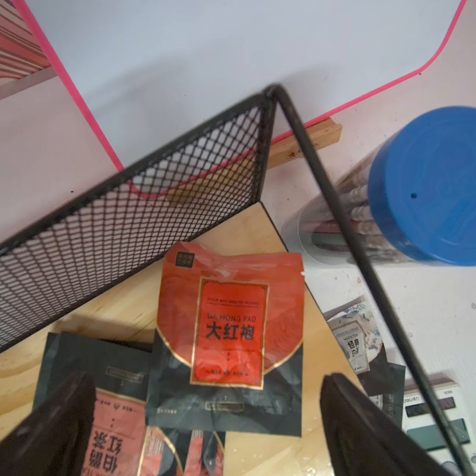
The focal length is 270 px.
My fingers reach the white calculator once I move 21 cm to the right, 20 cm down and 11 cm forward.
